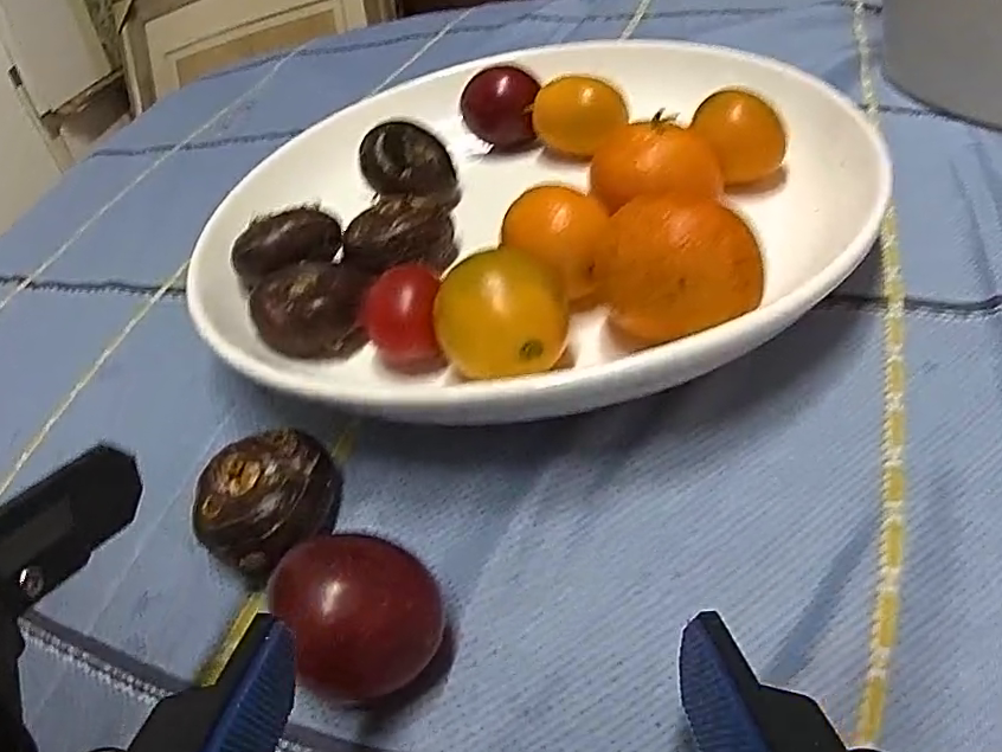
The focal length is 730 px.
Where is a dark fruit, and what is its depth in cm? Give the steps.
Pixel: (264, 490)
Edge pixels: (201, 543), (328, 451)
Span in pixels = sqrt((328 - 201)^2 + (543 - 451)^2) = 157 px
Physical span: about 4.3 cm
Depth = focal length * physical span / span in pixels = 730 * 4.3 / 157 = 20.0 cm
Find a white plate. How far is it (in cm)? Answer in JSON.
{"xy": [318, 169], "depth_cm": 31.4}
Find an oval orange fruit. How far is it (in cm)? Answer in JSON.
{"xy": [679, 265], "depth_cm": 17.1}
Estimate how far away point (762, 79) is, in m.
0.271
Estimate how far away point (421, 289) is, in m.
0.206
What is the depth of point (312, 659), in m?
0.139
